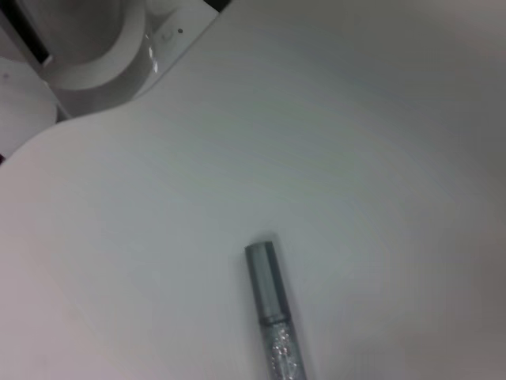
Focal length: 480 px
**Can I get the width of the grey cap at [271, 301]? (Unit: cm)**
Just about 1.3 cm.

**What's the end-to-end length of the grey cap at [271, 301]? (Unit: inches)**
Around 1.3 in, longest side.

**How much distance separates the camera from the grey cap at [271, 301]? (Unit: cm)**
The grey cap at [271, 301] sits about 19.7 cm away.

